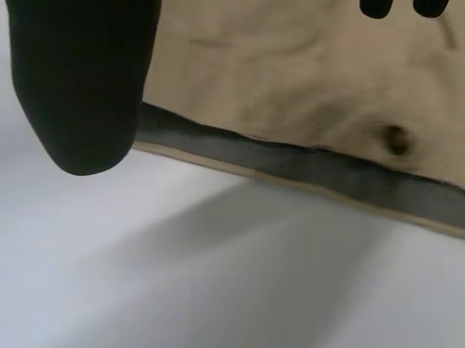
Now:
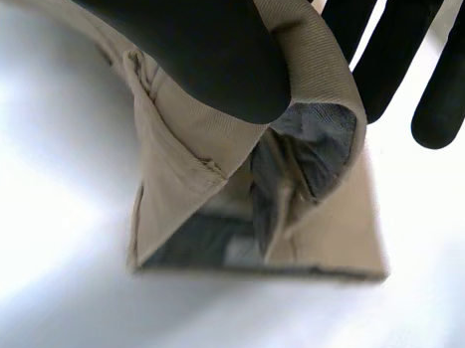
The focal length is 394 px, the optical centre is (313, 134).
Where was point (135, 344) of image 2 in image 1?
out of view
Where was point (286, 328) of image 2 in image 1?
out of view
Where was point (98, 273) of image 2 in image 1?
out of view
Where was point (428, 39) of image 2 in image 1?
out of view
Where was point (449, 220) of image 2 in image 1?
out of view
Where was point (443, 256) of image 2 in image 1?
out of view
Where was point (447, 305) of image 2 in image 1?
out of view
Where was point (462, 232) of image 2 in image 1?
out of view
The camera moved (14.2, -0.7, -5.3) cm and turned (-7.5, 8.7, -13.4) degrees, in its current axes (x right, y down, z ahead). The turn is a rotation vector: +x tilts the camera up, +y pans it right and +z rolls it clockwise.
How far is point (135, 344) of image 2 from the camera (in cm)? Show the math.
In image 1: out of view, so can't triangulate
Depth ≈ 22.4 cm
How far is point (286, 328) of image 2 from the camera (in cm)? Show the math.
In image 1: out of view, so can't triangulate
Depth ≈ 27.8 cm
